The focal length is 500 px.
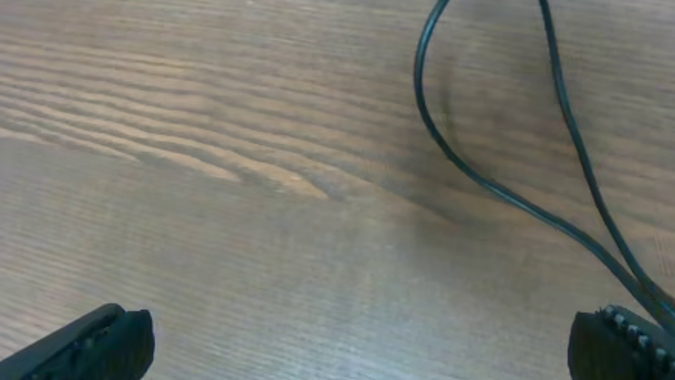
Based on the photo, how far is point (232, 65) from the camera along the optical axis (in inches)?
14.04

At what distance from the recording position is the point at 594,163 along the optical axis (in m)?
0.286

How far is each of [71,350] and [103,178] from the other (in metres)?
0.294

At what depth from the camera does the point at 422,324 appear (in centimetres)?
28.2

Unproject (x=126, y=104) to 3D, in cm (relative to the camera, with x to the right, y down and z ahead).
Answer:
(-15.2, -6.2, 36.5)

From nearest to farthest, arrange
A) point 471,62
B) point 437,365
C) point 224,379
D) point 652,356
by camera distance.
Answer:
1. point 652,356
2. point 437,365
3. point 224,379
4. point 471,62

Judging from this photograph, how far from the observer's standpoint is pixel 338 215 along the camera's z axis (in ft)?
1.016

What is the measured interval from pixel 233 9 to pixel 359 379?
27.1cm

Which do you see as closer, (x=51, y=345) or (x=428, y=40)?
(x=51, y=345)

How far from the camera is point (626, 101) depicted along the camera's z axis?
29.1 cm

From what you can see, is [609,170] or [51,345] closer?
[51,345]

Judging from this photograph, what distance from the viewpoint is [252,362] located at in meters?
0.296

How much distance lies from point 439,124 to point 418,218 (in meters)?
0.062

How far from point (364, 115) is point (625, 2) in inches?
7.37

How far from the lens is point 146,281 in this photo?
0.324m

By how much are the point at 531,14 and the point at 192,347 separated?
11.88 inches

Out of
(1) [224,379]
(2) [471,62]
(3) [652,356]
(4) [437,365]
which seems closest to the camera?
(3) [652,356]

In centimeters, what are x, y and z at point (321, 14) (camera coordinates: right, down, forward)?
(-1.1, -12.7, 35.3)

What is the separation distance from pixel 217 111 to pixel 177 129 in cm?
3.1

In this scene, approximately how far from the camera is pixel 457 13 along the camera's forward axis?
33.1cm

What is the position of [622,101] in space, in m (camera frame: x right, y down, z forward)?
(0.174, -0.054, 0.292)

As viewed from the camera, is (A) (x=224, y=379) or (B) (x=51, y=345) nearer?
(B) (x=51, y=345)

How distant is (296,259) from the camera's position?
1.008 ft
